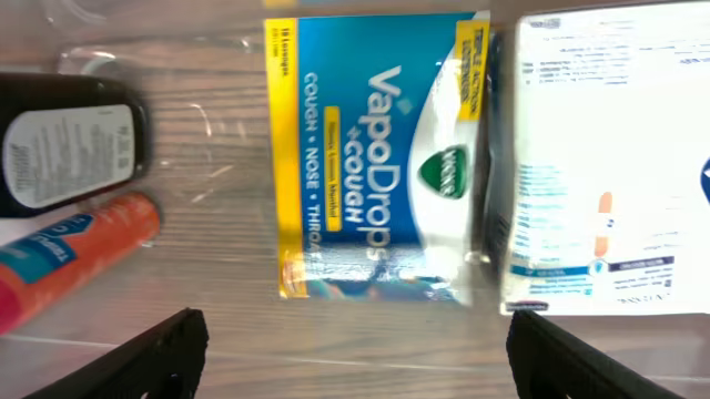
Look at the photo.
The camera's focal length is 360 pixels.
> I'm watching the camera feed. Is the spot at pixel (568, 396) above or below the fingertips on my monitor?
below
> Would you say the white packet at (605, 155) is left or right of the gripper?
right
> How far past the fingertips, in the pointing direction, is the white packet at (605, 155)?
approx. 3.8 cm
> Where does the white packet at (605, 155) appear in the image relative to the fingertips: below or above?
above
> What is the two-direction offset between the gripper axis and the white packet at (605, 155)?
right by 8.0 cm, up by 3.6 cm
